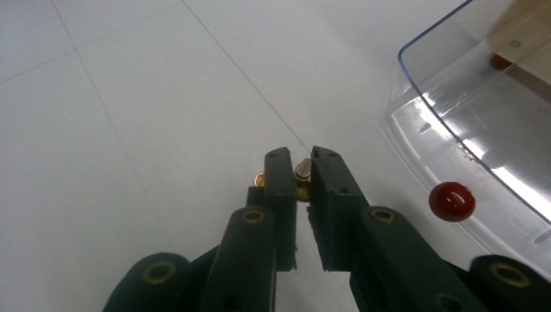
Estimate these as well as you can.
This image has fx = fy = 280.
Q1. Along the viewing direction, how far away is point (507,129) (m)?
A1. 0.168 m.

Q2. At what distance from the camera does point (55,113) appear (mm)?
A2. 189 mm.

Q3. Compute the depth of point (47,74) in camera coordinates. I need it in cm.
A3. 20.5 cm.

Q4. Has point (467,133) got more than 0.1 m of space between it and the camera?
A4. Yes.

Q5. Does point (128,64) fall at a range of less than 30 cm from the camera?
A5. Yes.

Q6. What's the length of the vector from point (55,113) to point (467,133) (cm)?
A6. 26.4 cm.

